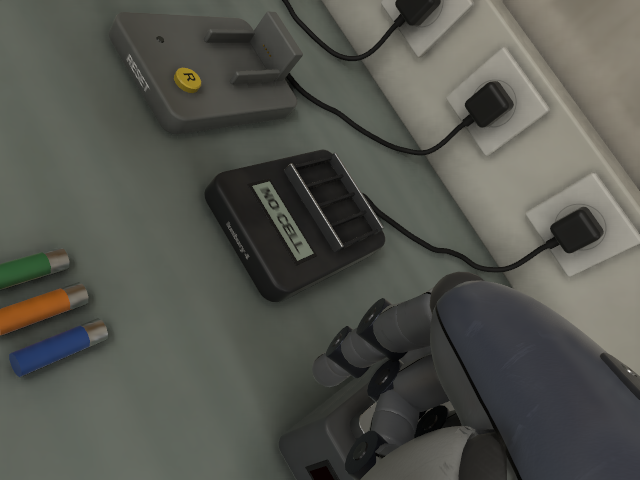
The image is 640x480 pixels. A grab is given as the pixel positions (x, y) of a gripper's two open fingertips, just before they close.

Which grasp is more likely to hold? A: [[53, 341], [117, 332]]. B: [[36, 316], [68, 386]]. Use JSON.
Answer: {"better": "B", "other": "finger_hits_object"}

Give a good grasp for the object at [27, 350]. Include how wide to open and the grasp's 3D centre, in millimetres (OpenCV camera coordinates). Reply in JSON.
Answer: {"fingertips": [[44, 320], [73, 377]], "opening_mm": 37, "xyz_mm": [-148, 62, 303]}

